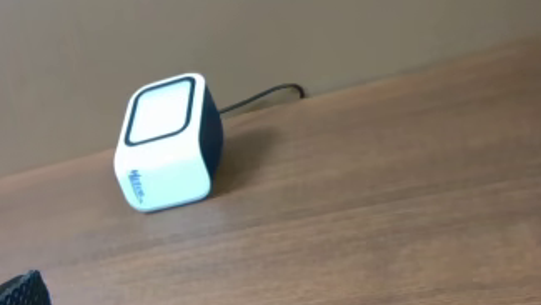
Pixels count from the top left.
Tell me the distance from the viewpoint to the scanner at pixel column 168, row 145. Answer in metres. 0.509 metres
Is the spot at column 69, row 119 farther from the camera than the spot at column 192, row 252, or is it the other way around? The spot at column 69, row 119
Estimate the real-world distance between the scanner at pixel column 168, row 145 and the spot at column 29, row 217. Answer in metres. 0.233 metres
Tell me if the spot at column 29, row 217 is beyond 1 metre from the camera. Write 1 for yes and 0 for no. 0
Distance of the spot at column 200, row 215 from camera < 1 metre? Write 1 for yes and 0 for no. 1
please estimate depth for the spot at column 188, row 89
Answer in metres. 0.556 metres
